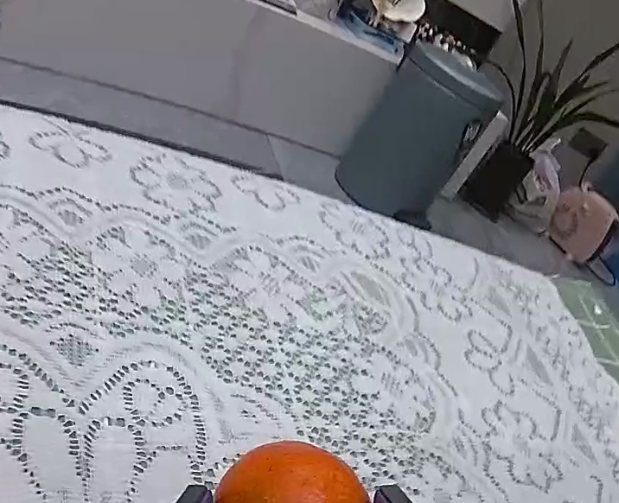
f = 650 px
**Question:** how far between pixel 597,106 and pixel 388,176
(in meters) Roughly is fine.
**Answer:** 1.07 m

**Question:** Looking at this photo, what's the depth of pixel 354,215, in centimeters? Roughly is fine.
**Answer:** 50 cm

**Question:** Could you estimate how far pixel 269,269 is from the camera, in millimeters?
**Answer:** 382 mm

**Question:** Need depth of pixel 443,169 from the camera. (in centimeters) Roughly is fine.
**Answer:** 151 cm

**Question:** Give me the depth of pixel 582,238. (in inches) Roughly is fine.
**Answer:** 82 in

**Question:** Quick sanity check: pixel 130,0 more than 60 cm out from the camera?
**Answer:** yes

